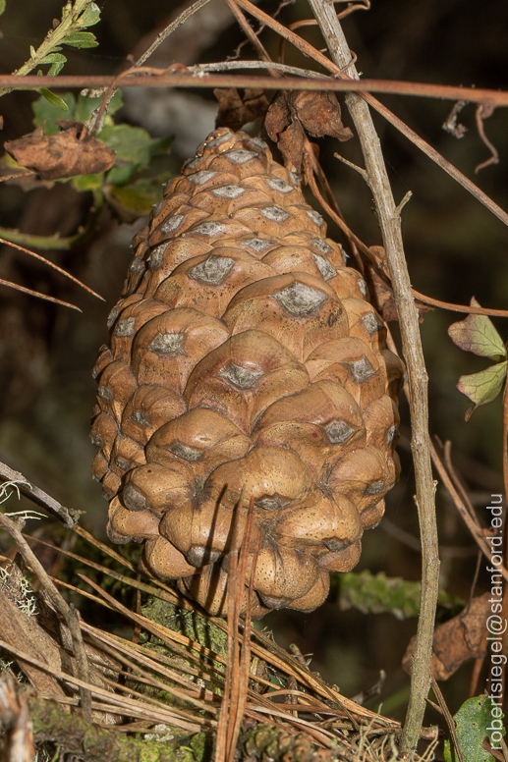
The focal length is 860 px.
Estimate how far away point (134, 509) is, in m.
0.185
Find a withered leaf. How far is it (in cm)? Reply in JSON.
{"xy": [61, 151], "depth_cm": 17.7}
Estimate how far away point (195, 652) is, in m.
0.196
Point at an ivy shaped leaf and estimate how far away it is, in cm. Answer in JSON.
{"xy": [478, 336], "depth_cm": 21.3}
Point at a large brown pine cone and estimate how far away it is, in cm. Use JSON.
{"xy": [246, 388], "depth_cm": 17.8}
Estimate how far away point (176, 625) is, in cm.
20.5
